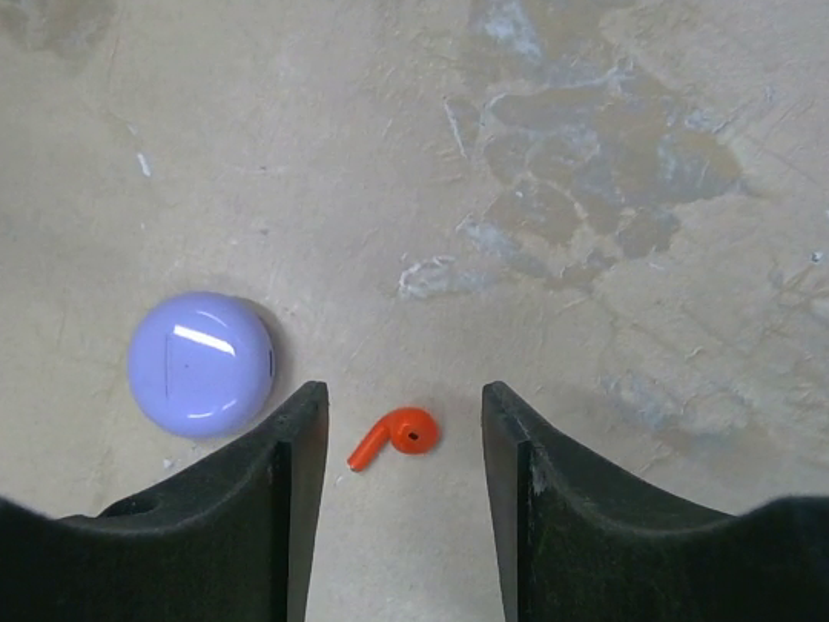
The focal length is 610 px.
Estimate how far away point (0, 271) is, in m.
0.227
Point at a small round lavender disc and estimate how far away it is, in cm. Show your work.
Pixel: (200, 366)
Opposite edges: (128, 364), (274, 364)
Apparent span = 274 − 128 = 146 px
Actual span ≈ 4.9 cm
Distance = focal length × actual span ÷ apparent span = 610 × 4.9 ÷ 146 = 20.5 cm
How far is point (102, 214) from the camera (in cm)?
22.2
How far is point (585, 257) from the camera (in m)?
0.198
